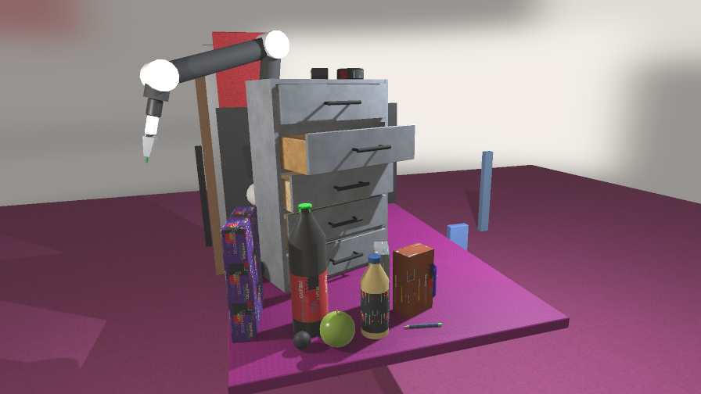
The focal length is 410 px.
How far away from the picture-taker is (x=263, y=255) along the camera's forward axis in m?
1.253

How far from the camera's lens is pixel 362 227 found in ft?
4.243

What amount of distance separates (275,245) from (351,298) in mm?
263

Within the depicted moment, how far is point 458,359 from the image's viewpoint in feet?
6.213

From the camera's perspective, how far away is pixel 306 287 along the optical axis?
92.1 cm

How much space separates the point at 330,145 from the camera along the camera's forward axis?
100.9cm

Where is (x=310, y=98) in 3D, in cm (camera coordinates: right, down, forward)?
(-10.6, -26.4, 109.3)

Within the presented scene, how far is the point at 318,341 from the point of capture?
93.9cm

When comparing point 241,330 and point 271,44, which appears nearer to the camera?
point 241,330

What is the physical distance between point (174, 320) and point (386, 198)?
1600mm

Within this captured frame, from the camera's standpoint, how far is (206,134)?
8.522ft

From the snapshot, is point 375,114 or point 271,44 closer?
point 375,114

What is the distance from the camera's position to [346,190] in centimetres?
118.3

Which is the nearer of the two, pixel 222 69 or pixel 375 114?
pixel 375 114

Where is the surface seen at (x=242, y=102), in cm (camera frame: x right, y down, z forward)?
(-56.6, -49.6, 214.0)

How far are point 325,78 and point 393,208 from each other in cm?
98.3

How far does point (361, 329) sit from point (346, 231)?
36.2 centimetres
